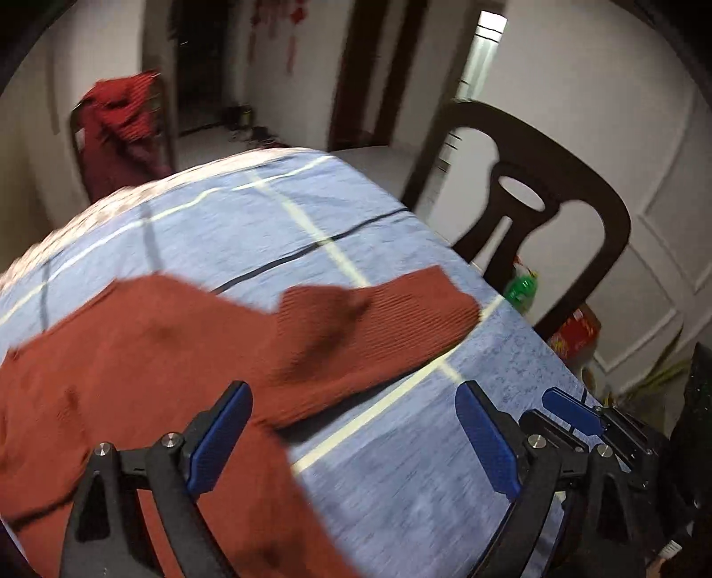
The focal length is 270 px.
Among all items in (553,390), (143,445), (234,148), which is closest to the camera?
(143,445)

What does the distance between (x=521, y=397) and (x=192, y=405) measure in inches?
10.57

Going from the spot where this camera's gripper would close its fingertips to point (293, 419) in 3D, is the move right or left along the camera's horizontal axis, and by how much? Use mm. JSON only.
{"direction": "left", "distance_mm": 36}

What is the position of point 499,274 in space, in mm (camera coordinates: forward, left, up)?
(454, -273, 58)

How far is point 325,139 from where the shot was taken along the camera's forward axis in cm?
199.7

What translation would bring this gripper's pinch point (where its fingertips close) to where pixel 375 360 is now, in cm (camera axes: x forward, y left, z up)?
(7.0, -1.8, -0.6)

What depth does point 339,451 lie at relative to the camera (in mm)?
161

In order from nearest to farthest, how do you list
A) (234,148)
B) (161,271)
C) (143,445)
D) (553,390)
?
(143,445) < (553,390) < (161,271) < (234,148)

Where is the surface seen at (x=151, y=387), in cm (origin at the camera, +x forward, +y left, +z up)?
(15.2, 14.5, -5.9)

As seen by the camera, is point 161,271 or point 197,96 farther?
point 197,96

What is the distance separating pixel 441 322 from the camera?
234mm

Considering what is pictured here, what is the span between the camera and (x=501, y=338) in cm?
24.0

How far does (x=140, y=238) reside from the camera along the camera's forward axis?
0.234 metres

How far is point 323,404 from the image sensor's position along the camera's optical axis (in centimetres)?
16.5

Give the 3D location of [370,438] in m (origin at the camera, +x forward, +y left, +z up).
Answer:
(0.170, -0.012, -0.090)

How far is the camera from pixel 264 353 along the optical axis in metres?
0.179

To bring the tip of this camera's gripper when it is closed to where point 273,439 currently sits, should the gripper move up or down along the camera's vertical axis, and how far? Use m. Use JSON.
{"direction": "down", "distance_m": 0.048}

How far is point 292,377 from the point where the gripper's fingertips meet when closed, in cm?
5.3

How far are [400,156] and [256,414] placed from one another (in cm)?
276.9

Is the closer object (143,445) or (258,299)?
(143,445)

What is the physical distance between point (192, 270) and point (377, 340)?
183 millimetres

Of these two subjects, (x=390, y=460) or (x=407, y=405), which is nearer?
(x=390, y=460)

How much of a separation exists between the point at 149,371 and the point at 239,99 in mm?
3368

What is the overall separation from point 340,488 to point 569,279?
1.352m

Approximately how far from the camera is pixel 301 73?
160.9cm

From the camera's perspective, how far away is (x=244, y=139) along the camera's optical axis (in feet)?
6.820

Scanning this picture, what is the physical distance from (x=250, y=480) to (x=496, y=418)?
0.141m
